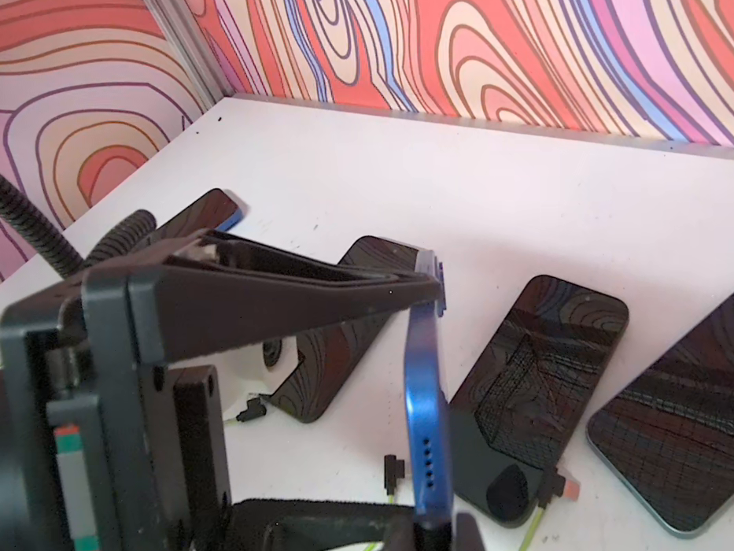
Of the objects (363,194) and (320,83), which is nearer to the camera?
(363,194)

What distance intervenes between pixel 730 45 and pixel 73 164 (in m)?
0.746

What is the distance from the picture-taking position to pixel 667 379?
285 millimetres

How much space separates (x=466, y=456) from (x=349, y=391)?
9.9 centimetres

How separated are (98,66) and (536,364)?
0.675 m

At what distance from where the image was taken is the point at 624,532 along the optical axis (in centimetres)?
25.4

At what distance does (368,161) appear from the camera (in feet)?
1.817

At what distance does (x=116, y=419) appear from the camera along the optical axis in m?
0.131

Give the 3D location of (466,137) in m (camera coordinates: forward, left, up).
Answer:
(0.521, -0.102, 0.131)

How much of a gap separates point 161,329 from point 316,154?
492 mm

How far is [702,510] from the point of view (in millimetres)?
240

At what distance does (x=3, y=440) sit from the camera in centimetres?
14.5

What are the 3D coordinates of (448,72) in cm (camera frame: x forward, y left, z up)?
(54.9, -9.0, 20.4)

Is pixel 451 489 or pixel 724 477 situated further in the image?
pixel 724 477

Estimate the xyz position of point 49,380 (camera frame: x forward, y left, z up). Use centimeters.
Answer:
(13.3, 7.1, -2.2)

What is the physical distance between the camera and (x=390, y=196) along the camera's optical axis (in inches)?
19.67

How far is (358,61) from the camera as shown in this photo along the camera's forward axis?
626mm

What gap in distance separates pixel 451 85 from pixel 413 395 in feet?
1.696

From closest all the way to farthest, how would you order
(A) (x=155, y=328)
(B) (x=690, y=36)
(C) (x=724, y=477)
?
(A) (x=155, y=328)
(C) (x=724, y=477)
(B) (x=690, y=36)

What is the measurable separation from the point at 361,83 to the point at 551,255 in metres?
0.366

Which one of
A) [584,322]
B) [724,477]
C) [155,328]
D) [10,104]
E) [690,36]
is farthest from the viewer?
[10,104]

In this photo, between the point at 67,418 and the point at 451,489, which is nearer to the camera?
the point at 451,489

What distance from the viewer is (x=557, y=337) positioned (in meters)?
0.330
